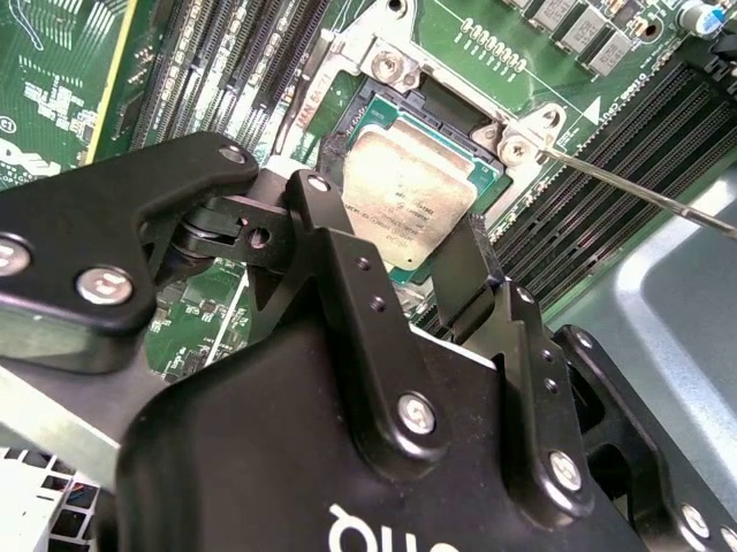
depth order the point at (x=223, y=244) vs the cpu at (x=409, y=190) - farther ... The cpu at (x=409, y=190).
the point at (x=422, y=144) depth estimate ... 0.137 m.
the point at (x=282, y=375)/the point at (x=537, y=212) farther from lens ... The point at (x=537, y=212).
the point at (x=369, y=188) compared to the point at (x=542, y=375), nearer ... The point at (x=542, y=375).
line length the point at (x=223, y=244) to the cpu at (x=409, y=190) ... 0.061 m.
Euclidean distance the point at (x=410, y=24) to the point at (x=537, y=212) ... 0.075 m.
